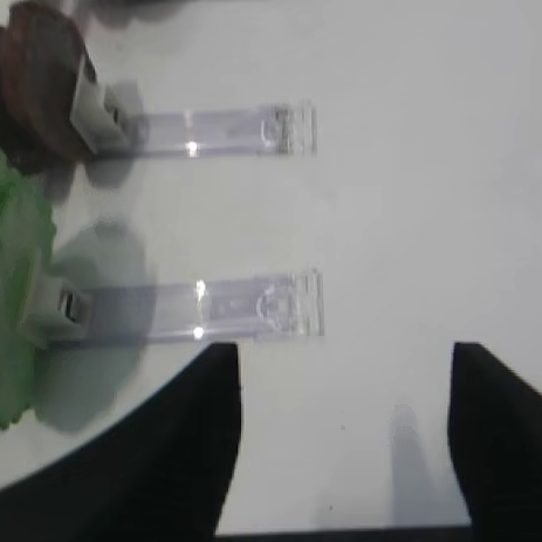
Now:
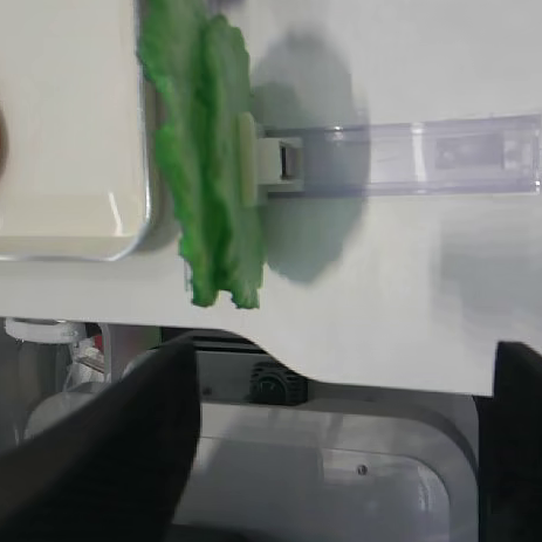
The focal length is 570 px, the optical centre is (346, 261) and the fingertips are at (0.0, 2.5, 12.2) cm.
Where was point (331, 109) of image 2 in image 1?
[125, 277]
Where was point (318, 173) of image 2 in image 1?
[103, 324]
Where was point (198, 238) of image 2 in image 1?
out of view
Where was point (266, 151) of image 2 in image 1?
[47, 285]
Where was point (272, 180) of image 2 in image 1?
[50, 314]
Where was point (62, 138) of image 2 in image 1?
out of view
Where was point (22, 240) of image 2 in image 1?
out of view
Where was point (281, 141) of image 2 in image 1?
[67, 284]
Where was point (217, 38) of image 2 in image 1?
[20, 191]
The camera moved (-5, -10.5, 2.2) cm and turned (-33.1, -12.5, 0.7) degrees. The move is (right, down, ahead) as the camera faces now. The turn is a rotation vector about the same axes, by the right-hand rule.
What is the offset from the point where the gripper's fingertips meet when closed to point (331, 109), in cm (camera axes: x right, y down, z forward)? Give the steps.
Same point in image 1: (125, 277)
Lens distortion: small
Corrected for the turn = (125, 277) rotated by (33.1, 12.5, -0.7) degrees = (236, -76)
Disparity in y = -76 - 109 = -185 px
Pixels from centre = -76 - 261 = -337 px
Depth = (focal length * move down - pixels from centre * move ahead) / disparity = (570 * (-10.5) - (-337) * 2.2) / (-185) = (-5985 - (-741.4)) / (-185) = -5243.6 / (-185) = 28.3 cm
Right of the camera = (x - centre x) * depth / focal length = (331 - 346) * 28.3 / 570 = -0.7 cm
Down from the camera = (y - centre y) * depth / focal length = (109 - 261) * 28.3 / 570 = -7.5 cm
From the fingertips = (right, down, depth) - fingertips = (-0.7, -7.5, 28.3) - (0.0, 2.5, 12.2) = (-0.7, -10.0, 16.1) cm
Is that point where the fingertips would close? no
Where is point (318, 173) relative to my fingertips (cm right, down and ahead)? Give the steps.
Same point in image 1: (103, 324)
Lens distortion: small
Corrected for the turn = (103, 324) rotated by (33.1, 12.5, -0.7) degrees = (223, -18)
Disparity in y = -18 - 173 = -191 px
Pixels from centre = -18 - 261 = -279 px
Depth = (focal length * move down - pixels from centre * move ahead) / disparity = (570 * (-10.5) - (-279) * 2.2) / (-191) = (-5985 - (-613.8)) / (-191) = -5371.2 / (-191) = 28.1 cm
Right of the camera = (x - centre x) * depth / focal length = (318 - 346) * 28.1 / 570 = -1.4 cm
Down from the camera = (y - centre y) * depth / focal length = (173 - 261) * 28.1 / 570 = -4.3 cm
From the fingertips = (right, down, depth) - fingertips = (-1.4, -4.3, 28.1) - (0.0, 2.5, 12.2) = (-1.4, -6.8, 15.9) cm
Is that point where the fingertips would close? no
